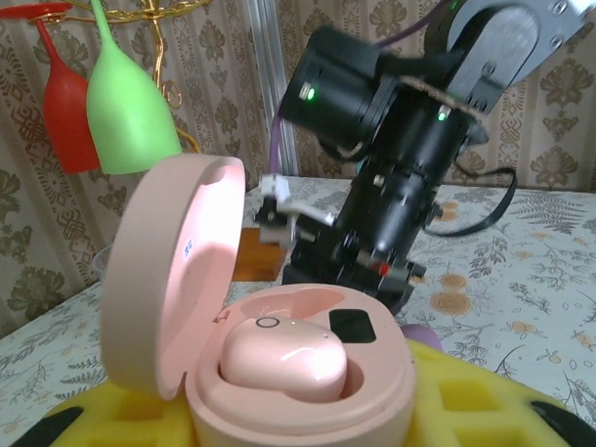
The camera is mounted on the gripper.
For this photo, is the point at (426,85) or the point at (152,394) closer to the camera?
The point at (152,394)
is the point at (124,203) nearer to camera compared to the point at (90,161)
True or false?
False
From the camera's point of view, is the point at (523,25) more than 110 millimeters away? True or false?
True
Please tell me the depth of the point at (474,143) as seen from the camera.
269 millimeters
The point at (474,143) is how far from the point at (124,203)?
498 millimeters
